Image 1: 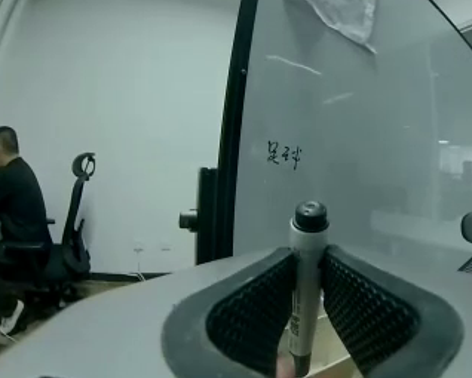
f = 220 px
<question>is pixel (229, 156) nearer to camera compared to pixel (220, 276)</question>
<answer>no</answer>
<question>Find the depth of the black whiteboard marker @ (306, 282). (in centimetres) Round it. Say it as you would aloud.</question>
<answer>eleven centimetres</answer>
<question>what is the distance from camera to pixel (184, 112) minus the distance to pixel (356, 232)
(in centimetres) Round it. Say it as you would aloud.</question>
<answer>one hundred sixty-six centimetres</answer>
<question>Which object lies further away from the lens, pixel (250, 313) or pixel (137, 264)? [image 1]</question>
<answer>pixel (137, 264)</answer>
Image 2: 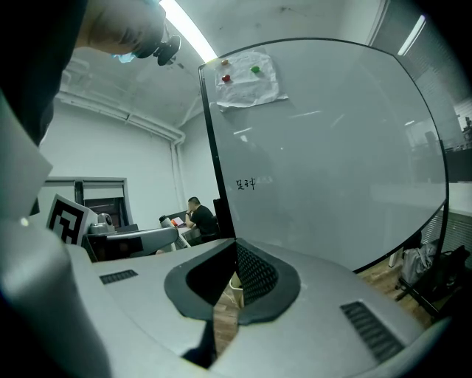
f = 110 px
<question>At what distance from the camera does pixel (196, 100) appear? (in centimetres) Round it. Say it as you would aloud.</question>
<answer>two hundred sixteen centimetres</answer>
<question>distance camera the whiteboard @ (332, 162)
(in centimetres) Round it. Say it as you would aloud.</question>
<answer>twenty-two centimetres</answer>
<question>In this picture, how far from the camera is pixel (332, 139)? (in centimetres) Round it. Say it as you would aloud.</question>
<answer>twenty-two centimetres</answer>
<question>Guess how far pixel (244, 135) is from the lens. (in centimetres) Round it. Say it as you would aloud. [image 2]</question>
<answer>twenty-eight centimetres</answer>
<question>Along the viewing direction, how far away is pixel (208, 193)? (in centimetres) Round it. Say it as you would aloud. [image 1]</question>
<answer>twenty-four centimetres</answer>
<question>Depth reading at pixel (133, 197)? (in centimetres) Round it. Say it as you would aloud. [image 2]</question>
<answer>one hundred fifty centimetres</answer>
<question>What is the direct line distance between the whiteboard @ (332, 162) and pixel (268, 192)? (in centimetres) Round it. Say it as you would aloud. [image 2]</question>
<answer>eighteen centimetres</answer>
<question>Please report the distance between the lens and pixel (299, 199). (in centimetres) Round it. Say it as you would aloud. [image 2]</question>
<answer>twenty-five centimetres</answer>
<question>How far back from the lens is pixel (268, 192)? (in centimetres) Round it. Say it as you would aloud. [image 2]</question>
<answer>twenty-seven centimetres</answer>
